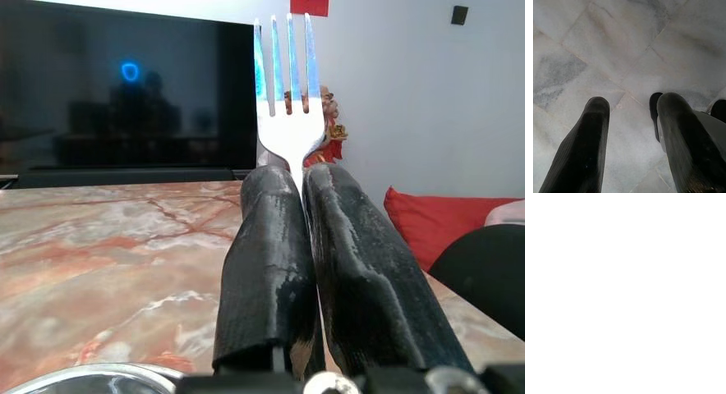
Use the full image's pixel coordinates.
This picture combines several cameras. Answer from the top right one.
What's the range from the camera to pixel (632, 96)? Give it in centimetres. roughly 63 cm
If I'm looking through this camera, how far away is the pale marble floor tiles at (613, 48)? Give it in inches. roughly 25 in
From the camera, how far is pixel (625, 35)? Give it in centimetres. roughly 62 cm
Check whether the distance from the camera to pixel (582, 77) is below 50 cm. no
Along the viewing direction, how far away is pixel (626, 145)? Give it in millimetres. roughly 646 mm
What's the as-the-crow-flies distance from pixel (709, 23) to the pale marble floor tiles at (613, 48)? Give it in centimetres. roughly 37 cm
